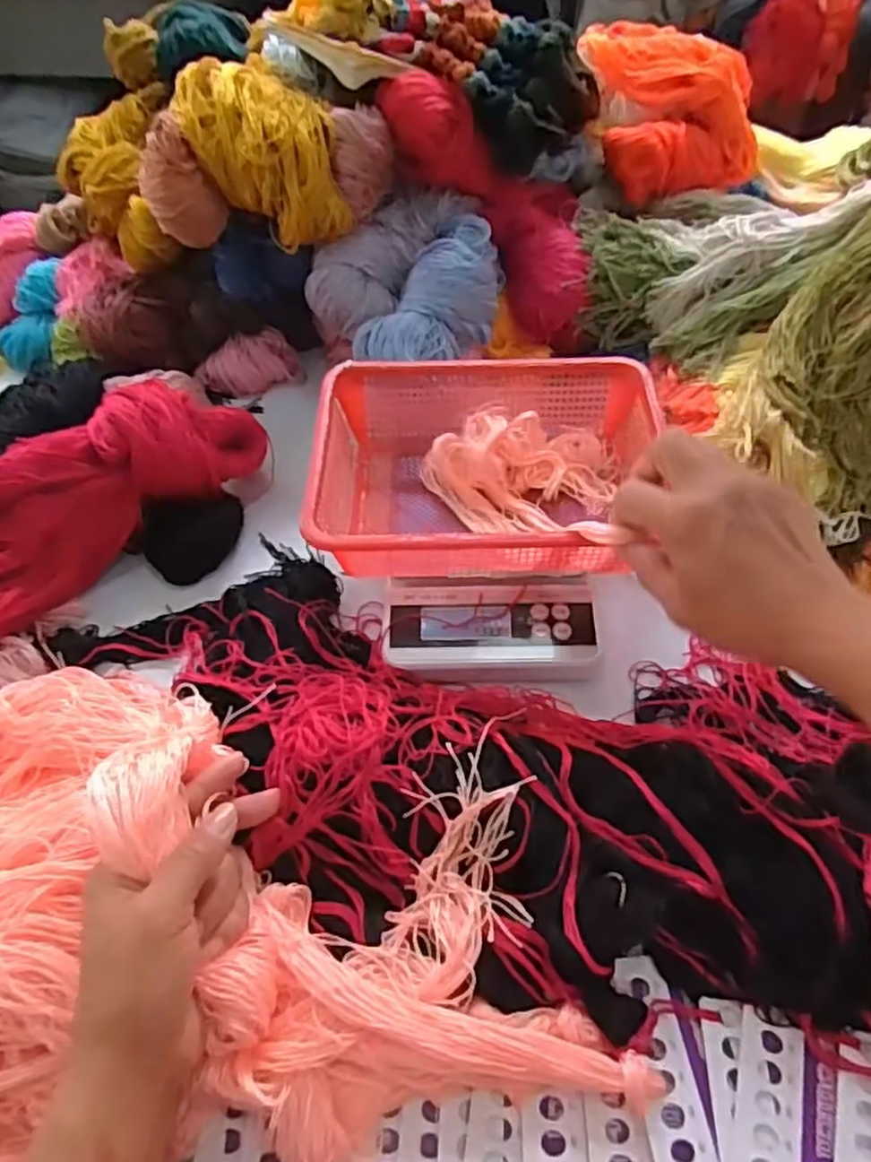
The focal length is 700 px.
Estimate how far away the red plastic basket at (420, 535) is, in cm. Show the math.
Edges: (314, 431), (664, 424)
Real size: about 26.2 cm
Size in the image = sqrt((664 - 314)^2 + (431 - 424)^2) = 350 px
Depth = focal length * real size / size in the image = 700 * 26.2 / 350 = 52.4 cm
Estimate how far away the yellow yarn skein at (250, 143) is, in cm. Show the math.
Edges: (207, 57), (317, 245)
Real size: about 18.3 cm
Size in the image = sqrt((317 - 207)^2 + (245 - 57)^2) = 218 px
Depth = focal length * real size / size in the image = 700 * 18.3 / 218 = 58.8 cm
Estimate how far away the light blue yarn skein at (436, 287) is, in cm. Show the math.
Edges: (476, 214), (358, 360)
Real size: about 16.1 cm
Size in the image = sqrt((476 - 358)^2 + (360 - 214)^2) = 188 px
Depth = focal length * real size / size in the image = 700 * 16.1 / 188 = 59.9 cm
